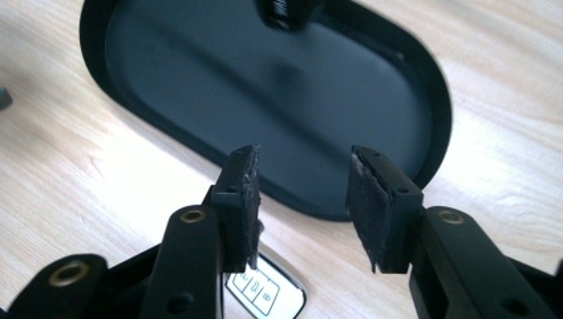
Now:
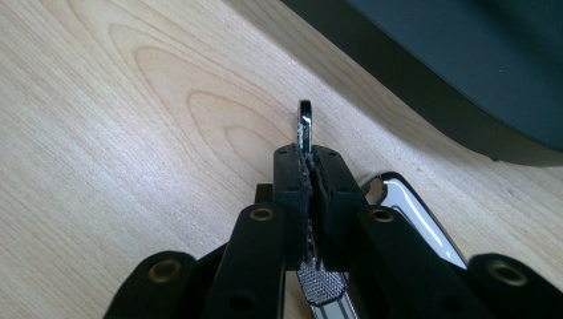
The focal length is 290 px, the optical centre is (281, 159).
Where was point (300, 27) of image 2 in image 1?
[211, 163]
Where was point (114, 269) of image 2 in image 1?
hidden
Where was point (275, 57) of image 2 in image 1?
[201, 181]
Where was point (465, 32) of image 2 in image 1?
[296, 151]
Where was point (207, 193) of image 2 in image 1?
hidden
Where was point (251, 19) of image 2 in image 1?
[186, 163]
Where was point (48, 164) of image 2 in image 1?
[97, 253]
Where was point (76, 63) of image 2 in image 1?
[104, 199]
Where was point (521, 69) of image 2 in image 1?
[329, 167]
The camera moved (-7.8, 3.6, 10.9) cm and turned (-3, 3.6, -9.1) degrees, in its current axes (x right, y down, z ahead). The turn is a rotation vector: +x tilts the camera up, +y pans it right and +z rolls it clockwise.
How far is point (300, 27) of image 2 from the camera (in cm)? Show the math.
In image 1: (211, 163)
Lens distortion: small
Corrected for the turn = (211, 163) rotated by (3, -3.6, 9.1) degrees = (193, 135)
Shift in y = 135 - 27 = 108 px
Pixels from centre = 135 - 159 = -24 px
Depth = (focal length · move down - pixels from centre · move ahead) / shift = (290 · 3.6 - (-24) · 10.9) / 108 = (1044 - (-261.6)) / 108 = 1305.6 / 108 = 12.1 cm
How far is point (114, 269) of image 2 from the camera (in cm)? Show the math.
In image 1: hidden, so can't triangulate
Depth ≈ 11.5 cm
